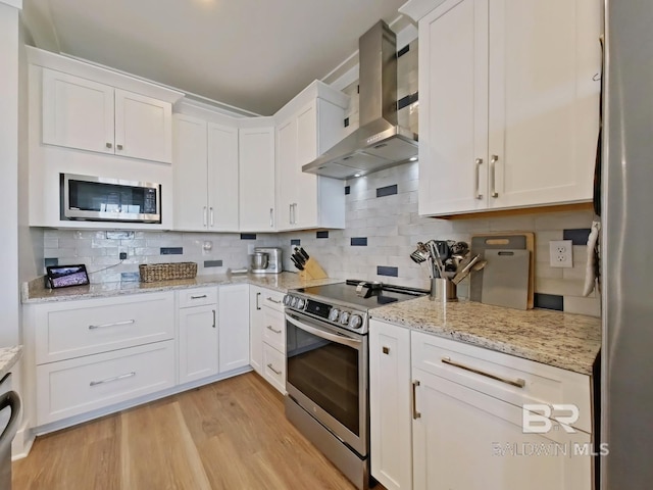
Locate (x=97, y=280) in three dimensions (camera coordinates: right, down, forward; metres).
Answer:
(-1.99, 0.31, 2.44)

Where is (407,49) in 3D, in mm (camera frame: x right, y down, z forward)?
(587, -1415, 2027)

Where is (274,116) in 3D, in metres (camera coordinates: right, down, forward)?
(-0.51, -1.28, 2.79)

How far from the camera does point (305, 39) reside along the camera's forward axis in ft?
6.83

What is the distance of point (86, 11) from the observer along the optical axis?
181 centimetres

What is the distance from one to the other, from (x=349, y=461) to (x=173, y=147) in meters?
2.71

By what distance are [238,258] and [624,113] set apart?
313cm

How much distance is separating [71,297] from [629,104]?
273 centimetres

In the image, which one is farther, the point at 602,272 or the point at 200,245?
the point at 200,245

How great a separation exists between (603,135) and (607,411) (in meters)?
0.65

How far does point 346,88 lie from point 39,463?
11.0 feet

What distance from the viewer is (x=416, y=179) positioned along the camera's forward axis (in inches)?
75.7

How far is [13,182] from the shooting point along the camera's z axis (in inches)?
63.9

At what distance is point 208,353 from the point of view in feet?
7.93

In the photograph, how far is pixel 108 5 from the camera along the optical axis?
176 cm

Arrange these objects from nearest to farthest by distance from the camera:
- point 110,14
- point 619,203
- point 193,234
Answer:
point 619,203 → point 110,14 → point 193,234

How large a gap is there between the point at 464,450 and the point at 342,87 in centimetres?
270

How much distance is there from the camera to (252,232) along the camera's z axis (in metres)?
2.96

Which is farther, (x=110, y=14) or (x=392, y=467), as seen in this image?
(x=110, y=14)

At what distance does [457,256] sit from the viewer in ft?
5.05

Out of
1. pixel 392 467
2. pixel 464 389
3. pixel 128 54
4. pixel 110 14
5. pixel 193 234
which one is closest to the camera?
pixel 464 389

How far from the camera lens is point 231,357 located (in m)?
2.53

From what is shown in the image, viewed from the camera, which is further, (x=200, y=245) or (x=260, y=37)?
(x=200, y=245)
